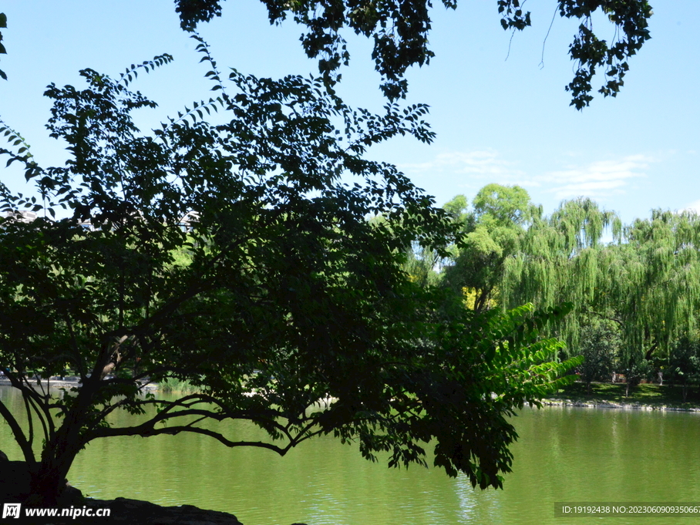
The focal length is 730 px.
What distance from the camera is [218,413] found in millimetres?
7326

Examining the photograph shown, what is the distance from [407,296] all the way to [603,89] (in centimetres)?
336

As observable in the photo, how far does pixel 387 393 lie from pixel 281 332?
110 centimetres

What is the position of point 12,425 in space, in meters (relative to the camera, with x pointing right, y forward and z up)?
(-3.41, 7.35, -1.64)

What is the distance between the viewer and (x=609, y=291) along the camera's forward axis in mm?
30161

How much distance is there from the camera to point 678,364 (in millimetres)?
34446

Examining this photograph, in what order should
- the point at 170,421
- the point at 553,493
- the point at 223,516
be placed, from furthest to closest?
the point at 170,421 > the point at 553,493 > the point at 223,516

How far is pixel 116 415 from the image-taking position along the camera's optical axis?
24.7m

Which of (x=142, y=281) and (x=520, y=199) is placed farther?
(x=520, y=199)

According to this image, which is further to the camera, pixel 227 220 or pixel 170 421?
pixel 170 421

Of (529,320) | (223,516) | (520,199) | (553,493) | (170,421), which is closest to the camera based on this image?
(529,320)

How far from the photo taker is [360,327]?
6.31 m

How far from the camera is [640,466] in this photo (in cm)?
1724

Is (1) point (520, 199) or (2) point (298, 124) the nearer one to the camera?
(2) point (298, 124)

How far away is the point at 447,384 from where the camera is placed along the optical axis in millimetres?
6365

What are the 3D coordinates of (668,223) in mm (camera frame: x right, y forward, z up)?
(13405, 30894, 1621)

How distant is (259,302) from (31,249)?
7.26 feet

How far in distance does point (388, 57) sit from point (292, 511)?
759cm

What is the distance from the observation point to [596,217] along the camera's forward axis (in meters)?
31.2

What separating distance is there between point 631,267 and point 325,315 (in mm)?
26096

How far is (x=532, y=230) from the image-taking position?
30.8 m

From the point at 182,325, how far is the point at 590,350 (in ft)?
107

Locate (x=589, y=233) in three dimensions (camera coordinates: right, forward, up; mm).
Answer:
(10132, 31062, 1240)
